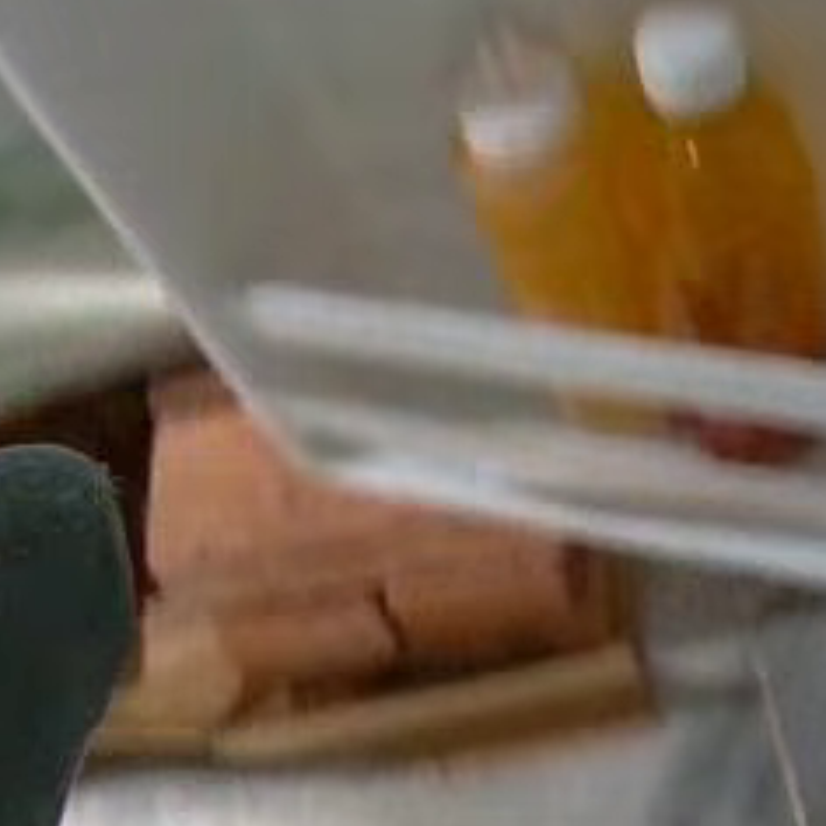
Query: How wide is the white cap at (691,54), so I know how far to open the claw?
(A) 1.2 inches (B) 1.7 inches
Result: A
